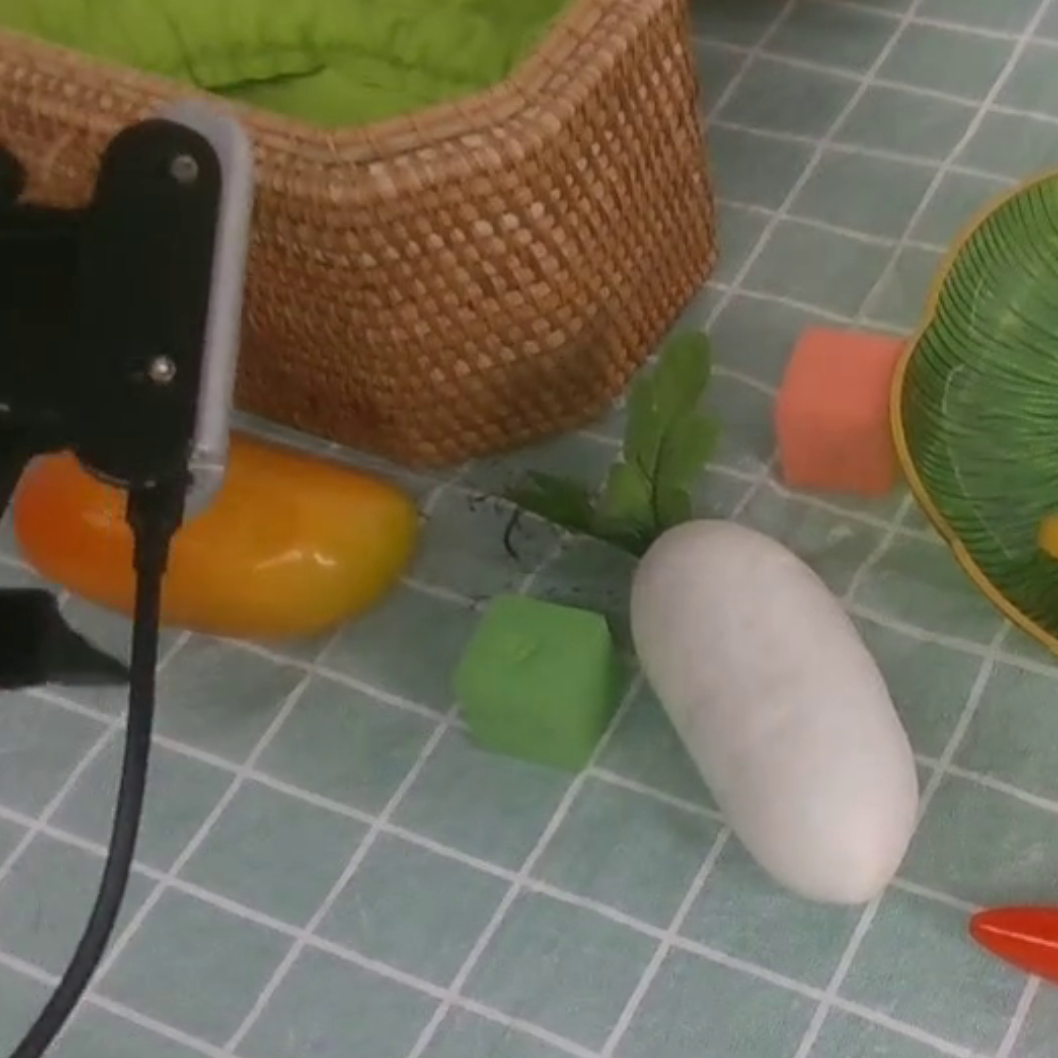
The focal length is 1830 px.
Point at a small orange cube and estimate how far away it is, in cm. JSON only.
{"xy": [829, 416], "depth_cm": 56.3}
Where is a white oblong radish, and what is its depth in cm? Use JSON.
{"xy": [767, 679], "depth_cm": 48.5}
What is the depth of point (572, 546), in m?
0.586
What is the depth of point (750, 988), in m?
0.494
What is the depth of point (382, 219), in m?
0.511
